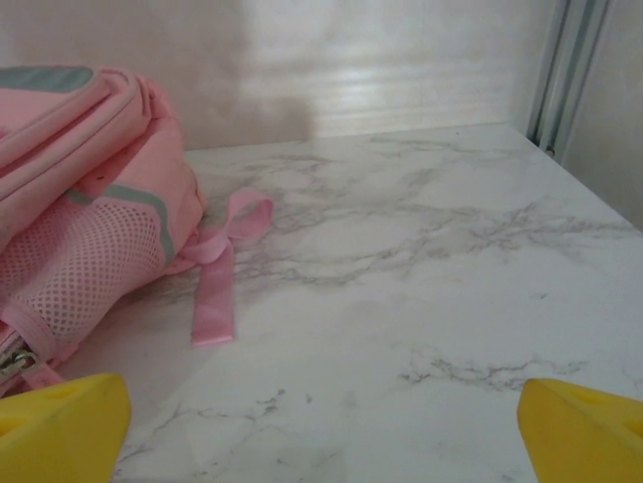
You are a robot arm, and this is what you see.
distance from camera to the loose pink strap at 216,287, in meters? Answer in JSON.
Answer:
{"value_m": 0.277}
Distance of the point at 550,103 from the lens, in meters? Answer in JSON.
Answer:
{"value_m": 0.449}
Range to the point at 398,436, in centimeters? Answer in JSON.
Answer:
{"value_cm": 18.5}
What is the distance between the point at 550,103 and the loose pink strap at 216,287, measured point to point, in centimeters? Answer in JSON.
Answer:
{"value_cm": 42.4}
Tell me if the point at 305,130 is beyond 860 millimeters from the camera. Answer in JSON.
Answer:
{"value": false}
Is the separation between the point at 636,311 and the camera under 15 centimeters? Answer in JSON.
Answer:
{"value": false}
